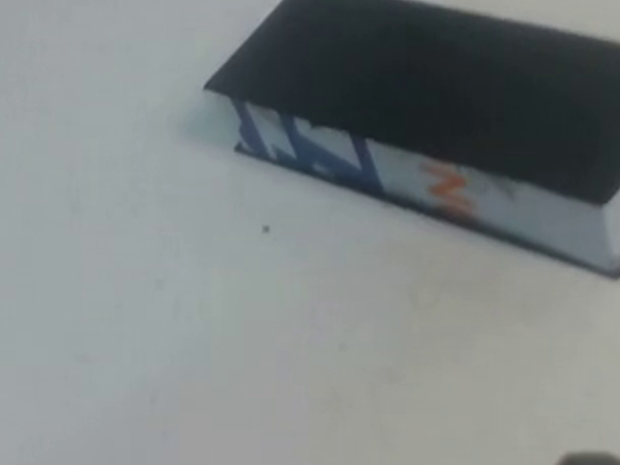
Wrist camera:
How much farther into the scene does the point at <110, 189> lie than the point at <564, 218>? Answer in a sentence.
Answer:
The point at <110, 189> is farther by 11.9 centimeters.
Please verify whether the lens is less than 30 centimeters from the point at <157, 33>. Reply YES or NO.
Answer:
NO
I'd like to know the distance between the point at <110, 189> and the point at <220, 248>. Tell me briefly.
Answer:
Close to 7.2 centimeters.
